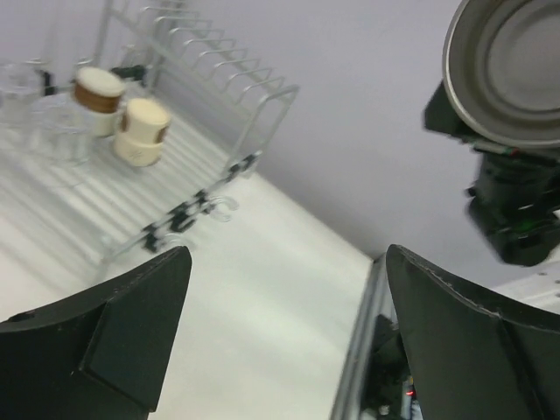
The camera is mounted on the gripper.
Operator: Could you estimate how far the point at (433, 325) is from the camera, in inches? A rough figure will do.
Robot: 4
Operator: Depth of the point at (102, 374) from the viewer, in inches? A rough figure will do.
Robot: 3
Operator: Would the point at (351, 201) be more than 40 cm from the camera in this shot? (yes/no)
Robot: yes
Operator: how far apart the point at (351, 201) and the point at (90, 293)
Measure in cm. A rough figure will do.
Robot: 74
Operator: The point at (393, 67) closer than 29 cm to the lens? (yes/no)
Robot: no
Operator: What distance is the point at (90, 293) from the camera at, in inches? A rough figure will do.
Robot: 4
